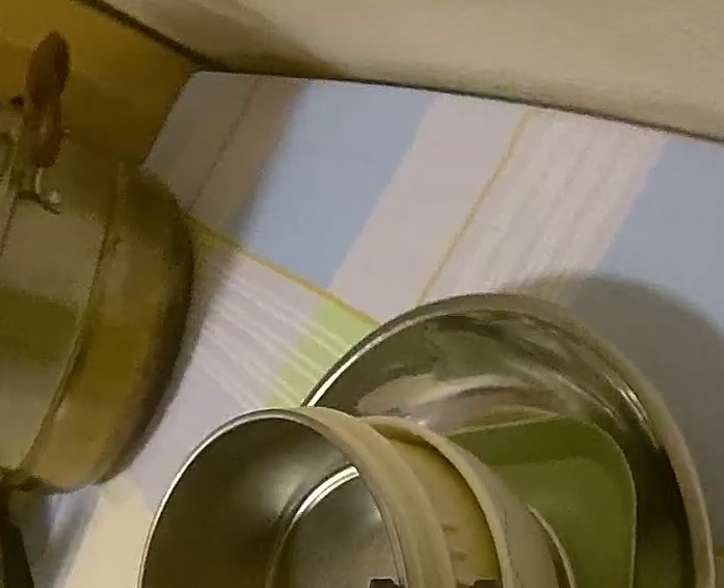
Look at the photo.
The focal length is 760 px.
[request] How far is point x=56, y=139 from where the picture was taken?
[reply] Roughly 42.3 centimeters.
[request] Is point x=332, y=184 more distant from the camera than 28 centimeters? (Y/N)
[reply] Y.
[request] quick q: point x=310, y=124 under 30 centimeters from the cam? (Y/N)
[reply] N.
